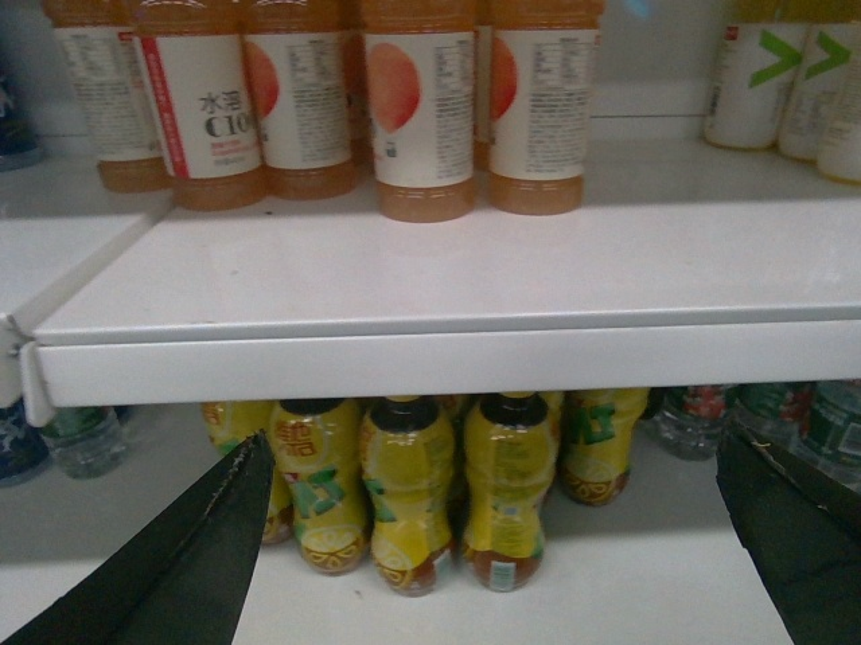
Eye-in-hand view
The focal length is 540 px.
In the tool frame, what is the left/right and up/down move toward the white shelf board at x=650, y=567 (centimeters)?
17.0 centimeters right; 33.1 centimeters down
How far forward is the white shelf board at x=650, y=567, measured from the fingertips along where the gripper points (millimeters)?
roughly 214 millimeters
